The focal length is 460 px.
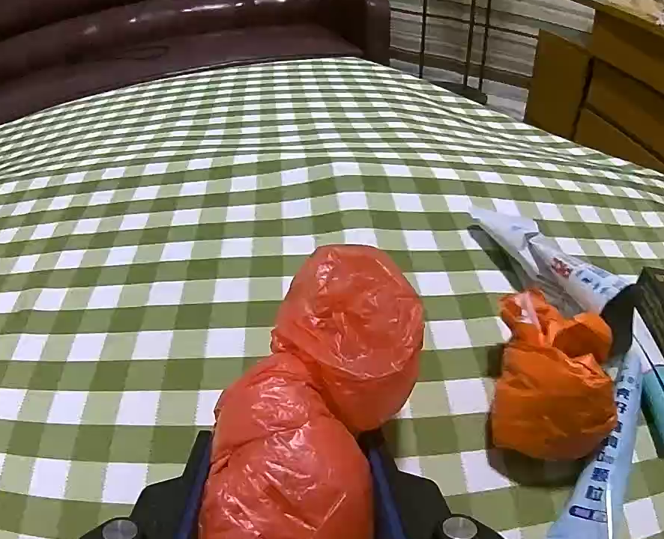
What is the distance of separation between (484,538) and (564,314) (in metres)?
0.118

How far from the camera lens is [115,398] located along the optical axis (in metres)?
0.147

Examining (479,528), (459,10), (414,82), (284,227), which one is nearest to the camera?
(479,528)

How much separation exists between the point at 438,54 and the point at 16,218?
198.2 cm

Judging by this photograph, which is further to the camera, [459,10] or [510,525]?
[459,10]

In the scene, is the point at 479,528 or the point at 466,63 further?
the point at 466,63

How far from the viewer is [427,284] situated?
0.199 metres

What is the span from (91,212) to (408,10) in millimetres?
2024

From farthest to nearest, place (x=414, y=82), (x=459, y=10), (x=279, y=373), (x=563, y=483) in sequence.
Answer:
(x=459, y=10)
(x=414, y=82)
(x=563, y=483)
(x=279, y=373)

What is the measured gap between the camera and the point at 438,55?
185.4 centimetres

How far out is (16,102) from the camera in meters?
1.293

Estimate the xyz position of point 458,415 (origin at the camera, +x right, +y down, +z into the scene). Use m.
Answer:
(0.045, 0.049, 0.149)

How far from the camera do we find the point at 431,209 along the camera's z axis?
237 millimetres

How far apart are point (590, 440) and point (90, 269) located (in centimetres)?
22.1

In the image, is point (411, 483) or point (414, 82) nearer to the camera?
point (411, 483)

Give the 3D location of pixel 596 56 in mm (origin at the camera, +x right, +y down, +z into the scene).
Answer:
(881, -728, 1217)

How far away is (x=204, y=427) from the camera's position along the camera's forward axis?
0.463ft

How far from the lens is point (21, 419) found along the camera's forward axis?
0.136 metres

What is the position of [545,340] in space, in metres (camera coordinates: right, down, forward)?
(0.068, 0.020, 0.133)

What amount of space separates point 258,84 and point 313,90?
0.212 ft

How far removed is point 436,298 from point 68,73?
181.1 cm

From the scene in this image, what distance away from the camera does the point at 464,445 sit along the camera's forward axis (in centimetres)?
14.0

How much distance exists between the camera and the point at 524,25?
166.0 centimetres
